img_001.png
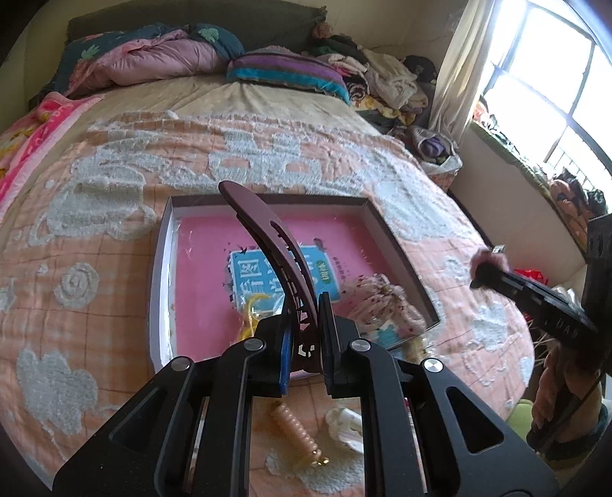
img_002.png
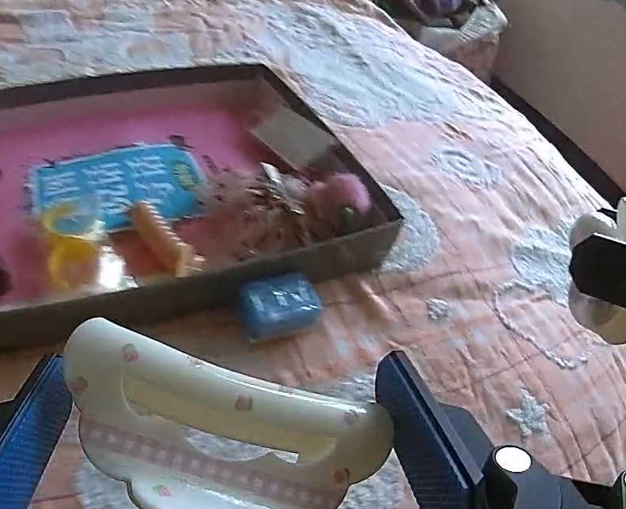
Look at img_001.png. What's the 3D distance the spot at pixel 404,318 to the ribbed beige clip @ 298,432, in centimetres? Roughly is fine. About 15 centimeters.
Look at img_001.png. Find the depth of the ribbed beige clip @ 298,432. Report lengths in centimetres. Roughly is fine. About 15 centimeters.
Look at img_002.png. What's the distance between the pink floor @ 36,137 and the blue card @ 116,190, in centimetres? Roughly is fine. About 10 centimeters.
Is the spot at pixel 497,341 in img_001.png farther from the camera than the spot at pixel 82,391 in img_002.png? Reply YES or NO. YES.
